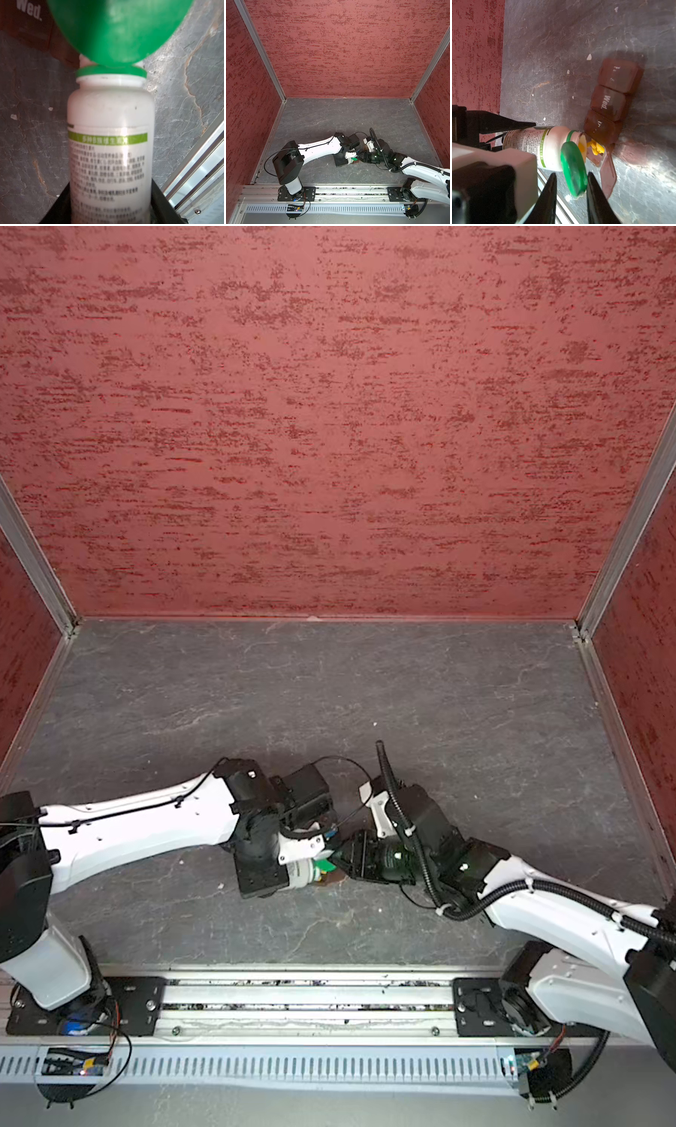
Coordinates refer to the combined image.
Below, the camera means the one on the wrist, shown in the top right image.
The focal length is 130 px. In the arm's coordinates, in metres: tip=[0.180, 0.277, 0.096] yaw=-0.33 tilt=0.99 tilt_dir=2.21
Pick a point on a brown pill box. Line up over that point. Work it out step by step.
Brown pill box: pixel (609, 104)
Going straight down, the gripper lands at: (568, 180)
Offset right in the picture ≈ -0.003 m
Offset up in the picture ≈ 0.055 m
Picture right, in the arm's axes = (cos(yaw), sin(yaw)) = (cos(-0.33), sin(-0.33)) = (0.946, -0.324)
Picture up, in the arm's axes = (-sin(yaw), cos(yaw)) = (0.324, 0.946)
Move = offset right · picture right + offset up · picture up = -0.003 · (0.946, -0.324) + 0.055 · (0.324, 0.946) = (0.015, 0.053) m
Target = tip + move = (0.180, 0.277) + (0.015, 0.053) = (0.195, 0.330) m
Distance to move = √(0.015² + 0.053²) = 0.055 m
Already lined up (within 0.02 m)? 0.055 ≥ 0.02, so no
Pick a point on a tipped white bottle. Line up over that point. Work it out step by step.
Tipped white bottle: pixel (528, 143)
Going straight down, the gripper lands at: (568, 180)
Offset right in the picture ≈ -0.071 m
Offset up in the picture ≈ 0.014 m
Picture right, in the arm's axes = (cos(yaw), sin(yaw)) = (cos(-0.33), sin(-0.33)) = (0.946, -0.324)
Picture up, in the arm's axes = (-sin(yaw), cos(yaw)) = (0.324, 0.946)
Move = offset right · picture right + offset up · picture up = -0.071 · (0.946, -0.324) + 0.014 · (0.324, 0.946) = (-0.063, 0.036) m
Target = tip + move = (0.180, 0.277) + (-0.063, 0.036) = (0.117, 0.313) m
Distance to move = √((-0.063)² + 0.036²) = 0.073 m
Already lined up (within 0.02 m)? 0.073 ≥ 0.02, so no
